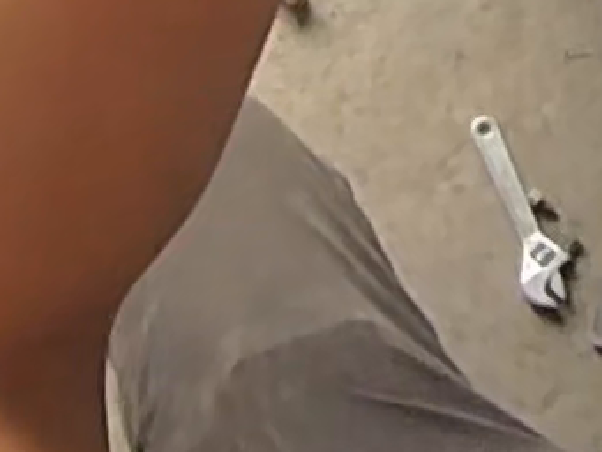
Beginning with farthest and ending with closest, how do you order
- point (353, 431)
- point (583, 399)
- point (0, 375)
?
point (583, 399) > point (353, 431) > point (0, 375)

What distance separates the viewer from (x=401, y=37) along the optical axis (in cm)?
96.2

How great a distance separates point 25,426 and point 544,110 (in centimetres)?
71.5

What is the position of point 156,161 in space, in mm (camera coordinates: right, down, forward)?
(-28, -12, 249)

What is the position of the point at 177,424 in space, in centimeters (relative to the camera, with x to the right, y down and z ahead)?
(-6.1, 9.9, 64.6)

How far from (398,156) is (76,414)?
0.679m

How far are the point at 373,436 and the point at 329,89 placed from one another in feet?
1.301

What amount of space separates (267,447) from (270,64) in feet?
1.380

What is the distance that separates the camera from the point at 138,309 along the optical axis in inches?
26.07

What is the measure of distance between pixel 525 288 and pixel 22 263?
0.693 meters

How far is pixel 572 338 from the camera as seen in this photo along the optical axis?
0.908m

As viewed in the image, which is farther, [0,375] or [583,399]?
[583,399]

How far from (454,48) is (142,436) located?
0.426 meters

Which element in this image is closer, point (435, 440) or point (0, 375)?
point (0, 375)

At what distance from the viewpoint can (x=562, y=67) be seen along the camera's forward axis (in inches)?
36.75

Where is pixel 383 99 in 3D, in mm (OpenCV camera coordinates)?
(62, -95, 958)

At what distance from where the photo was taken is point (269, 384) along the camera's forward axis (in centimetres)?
62.1

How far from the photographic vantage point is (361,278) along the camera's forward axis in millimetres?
679

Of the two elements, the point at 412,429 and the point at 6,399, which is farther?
the point at 412,429

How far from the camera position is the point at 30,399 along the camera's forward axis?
27.0cm

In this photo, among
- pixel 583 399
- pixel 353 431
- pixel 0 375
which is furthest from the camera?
pixel 583 399

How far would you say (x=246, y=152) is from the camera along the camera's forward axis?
686mm

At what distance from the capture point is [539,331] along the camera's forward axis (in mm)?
913
